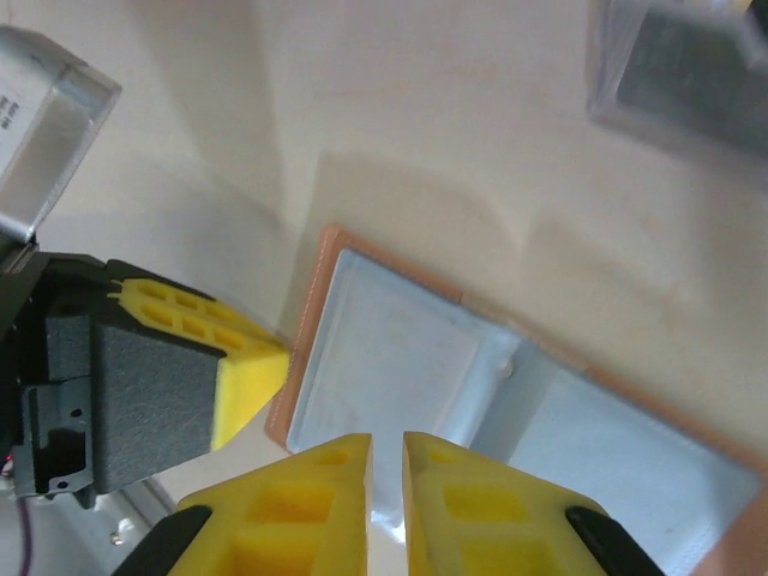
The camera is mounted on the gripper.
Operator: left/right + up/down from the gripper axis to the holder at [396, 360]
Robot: right: 0.3 centimeters, down: 2.1 centimeters
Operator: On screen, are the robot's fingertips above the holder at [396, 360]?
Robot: no
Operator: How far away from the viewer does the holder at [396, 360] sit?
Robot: 16.0 centimeters
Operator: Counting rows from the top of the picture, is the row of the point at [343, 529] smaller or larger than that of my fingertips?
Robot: larger
